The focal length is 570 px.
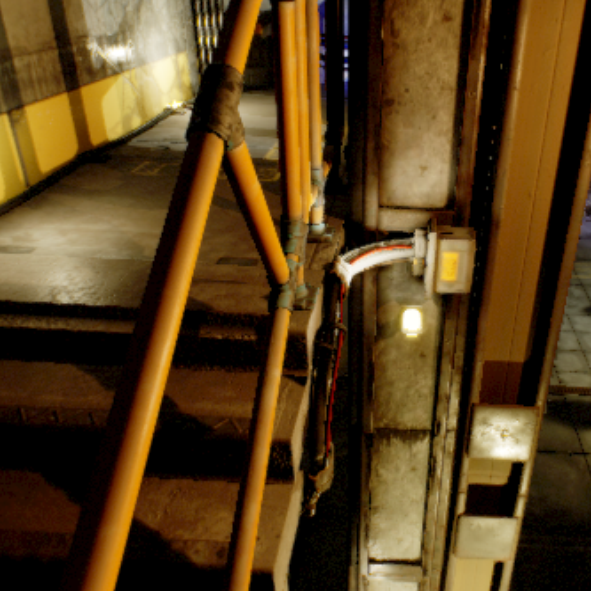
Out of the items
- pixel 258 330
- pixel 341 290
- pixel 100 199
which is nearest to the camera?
pixel 258 330

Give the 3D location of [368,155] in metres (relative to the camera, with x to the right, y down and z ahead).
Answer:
(0.40, -0.74, 2.92)

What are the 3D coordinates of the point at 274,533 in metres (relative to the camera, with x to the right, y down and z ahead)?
(-0.05, 0.83, 2.13)

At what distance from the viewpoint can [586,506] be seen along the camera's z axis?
27.5 feet

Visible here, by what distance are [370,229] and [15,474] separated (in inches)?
75.2

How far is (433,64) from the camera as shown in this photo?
2673mm

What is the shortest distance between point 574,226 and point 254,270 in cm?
172

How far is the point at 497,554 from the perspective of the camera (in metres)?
4.26

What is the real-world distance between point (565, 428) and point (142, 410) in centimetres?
1033

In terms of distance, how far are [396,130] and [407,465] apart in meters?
2.42

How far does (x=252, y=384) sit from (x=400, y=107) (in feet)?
5.07

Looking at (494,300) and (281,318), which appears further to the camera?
(494,300)

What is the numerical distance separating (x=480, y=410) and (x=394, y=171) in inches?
66.3

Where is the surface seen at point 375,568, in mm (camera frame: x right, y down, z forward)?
(676, 2144, 4635)

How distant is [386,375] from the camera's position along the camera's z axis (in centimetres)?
371

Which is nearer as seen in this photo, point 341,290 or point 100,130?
point 341,290

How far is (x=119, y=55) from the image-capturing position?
4749mm

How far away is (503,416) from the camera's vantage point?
3.59 metres

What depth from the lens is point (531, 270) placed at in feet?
10.6

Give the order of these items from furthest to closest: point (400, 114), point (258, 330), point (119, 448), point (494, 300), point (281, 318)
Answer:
point (494, 300) → point (400, 114) → point (258, 330) → point (281, 318) → point (119, 448)

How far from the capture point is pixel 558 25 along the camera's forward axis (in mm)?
2526

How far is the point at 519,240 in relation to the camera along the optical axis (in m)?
3.14

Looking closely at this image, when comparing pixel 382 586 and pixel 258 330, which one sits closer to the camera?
pixel 258 330
